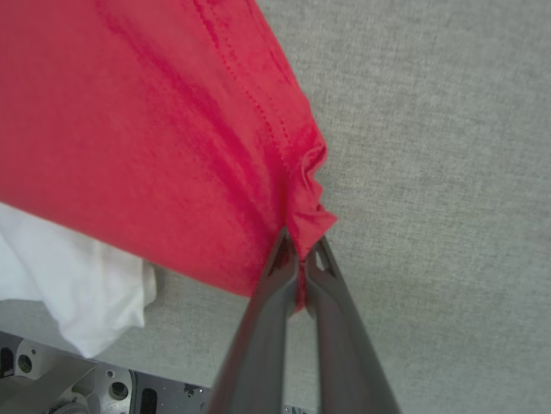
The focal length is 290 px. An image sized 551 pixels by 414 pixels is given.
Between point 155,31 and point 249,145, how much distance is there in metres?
0.059

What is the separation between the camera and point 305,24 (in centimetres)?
11.1

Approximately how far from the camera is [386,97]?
0.111m

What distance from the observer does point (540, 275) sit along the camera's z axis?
0.118m

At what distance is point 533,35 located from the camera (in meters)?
0.101

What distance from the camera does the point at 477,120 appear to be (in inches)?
4.26

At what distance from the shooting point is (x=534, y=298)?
12.0 cm

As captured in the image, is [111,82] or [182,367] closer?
[111,82]

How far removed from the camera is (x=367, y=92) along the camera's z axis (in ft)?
0.366

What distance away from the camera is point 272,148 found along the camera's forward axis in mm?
117

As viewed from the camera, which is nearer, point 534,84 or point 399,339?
point 534,84

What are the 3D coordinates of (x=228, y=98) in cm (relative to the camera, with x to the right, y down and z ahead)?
(-1.9, -4.4, 11.6)

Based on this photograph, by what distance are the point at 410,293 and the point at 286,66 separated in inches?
4.33

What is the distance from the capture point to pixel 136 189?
0.120 meters

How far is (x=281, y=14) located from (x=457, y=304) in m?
0.145

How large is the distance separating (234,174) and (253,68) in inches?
1.73

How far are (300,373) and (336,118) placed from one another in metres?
0.120

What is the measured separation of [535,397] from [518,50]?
160mm

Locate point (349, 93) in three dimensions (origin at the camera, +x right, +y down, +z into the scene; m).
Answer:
(0.030, -0.046, 0.112)

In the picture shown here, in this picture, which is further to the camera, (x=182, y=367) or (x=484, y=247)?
(x=182, y=367)

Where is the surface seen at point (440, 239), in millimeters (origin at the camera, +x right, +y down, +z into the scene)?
(70, 14, 118)
